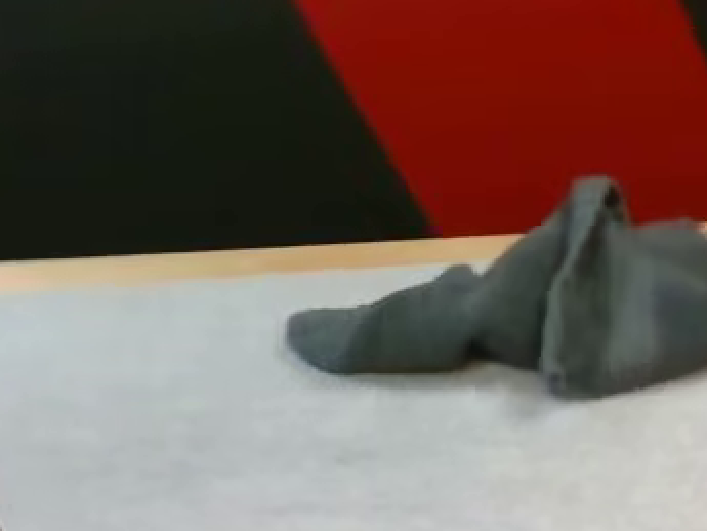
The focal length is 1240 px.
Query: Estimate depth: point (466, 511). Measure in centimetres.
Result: Approximately 59.4 cm.
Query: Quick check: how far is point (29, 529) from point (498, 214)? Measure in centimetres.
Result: Roughly 59.9 cm.
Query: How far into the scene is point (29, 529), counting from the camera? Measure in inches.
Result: Point (29, 529) sits about 24.8 in away.
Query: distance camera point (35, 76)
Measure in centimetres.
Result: Maybe 113.1 cm.
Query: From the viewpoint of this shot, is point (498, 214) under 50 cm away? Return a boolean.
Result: False
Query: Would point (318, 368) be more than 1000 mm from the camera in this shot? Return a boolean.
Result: False
